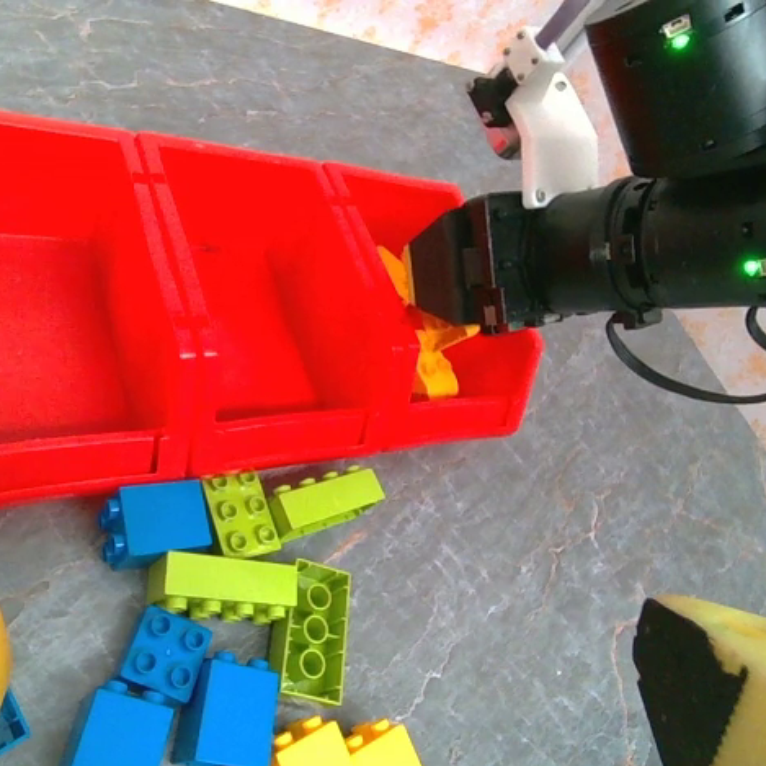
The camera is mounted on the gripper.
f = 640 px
Query: Which side of the blue lego at x=224, y=734 do I nudge, right or left, so it ends up farther from the middle of the image?
Result: right
Query: In the picture, is moving to the lime green brick at x=203, y=587 from the centre a move away from or towards the right edge?
Result: away from
